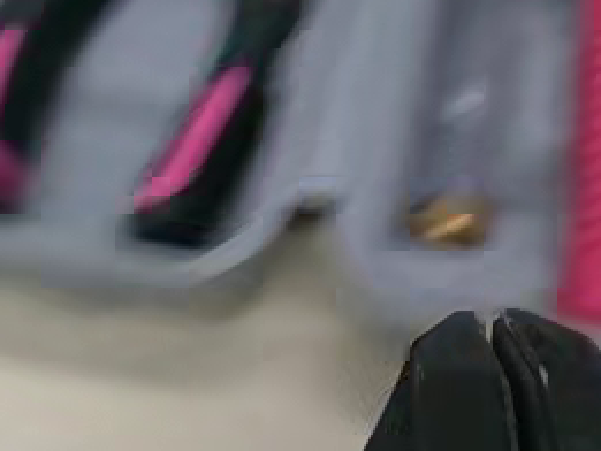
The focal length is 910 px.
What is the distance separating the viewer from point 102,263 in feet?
0.45

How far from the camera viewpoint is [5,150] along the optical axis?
0.504 feet

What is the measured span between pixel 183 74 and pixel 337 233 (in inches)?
2.00

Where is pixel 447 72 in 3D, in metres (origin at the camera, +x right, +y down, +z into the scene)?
(0.026, -0.027, 0.160)

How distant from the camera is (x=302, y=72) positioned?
15.4cm

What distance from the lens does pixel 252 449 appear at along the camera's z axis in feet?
0.45

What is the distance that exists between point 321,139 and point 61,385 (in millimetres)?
56

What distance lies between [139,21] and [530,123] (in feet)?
0.25

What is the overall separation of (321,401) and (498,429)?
0.252 feet

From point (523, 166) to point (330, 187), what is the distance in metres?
0.04

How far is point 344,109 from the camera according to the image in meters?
0.15

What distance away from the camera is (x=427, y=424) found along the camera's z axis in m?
0.07

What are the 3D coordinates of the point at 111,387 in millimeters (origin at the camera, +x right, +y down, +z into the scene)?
(-29, 26, 146)

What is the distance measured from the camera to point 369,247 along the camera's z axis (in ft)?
0.44

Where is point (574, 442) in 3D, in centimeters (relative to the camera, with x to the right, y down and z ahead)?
(2.0, 1.6, 6.5)

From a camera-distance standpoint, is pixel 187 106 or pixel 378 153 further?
pixel 187 106

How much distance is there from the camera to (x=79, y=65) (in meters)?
0.17

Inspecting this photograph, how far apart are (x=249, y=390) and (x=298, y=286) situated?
0.066ft

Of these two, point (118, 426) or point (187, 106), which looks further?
point (187, 106)

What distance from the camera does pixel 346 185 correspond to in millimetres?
140
